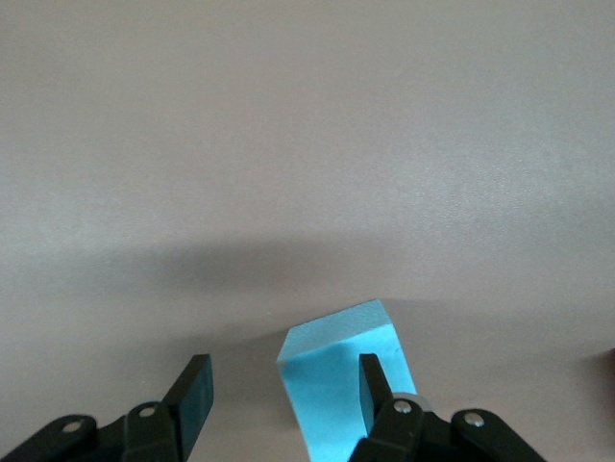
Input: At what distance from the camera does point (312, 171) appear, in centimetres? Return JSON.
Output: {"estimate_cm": 23.0}
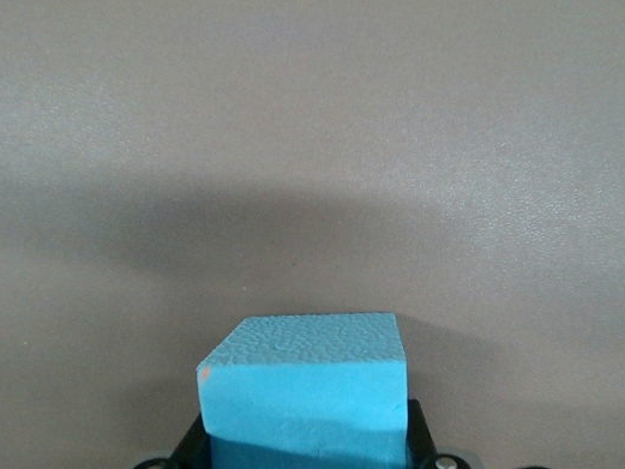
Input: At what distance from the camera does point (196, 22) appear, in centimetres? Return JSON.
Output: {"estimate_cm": 18.2}
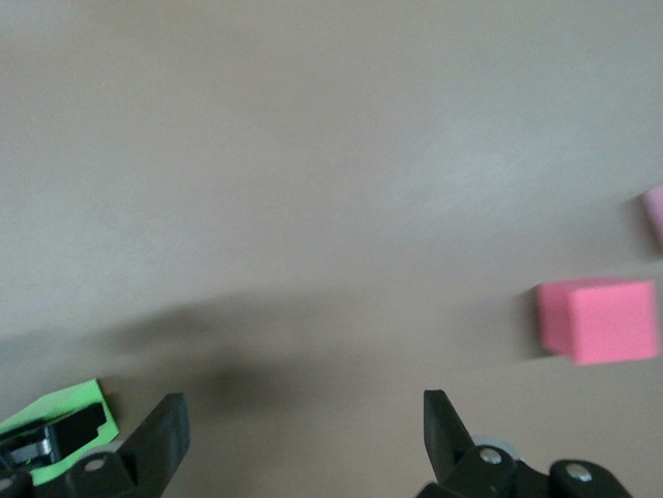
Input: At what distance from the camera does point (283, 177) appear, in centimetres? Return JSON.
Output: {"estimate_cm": 38.6}
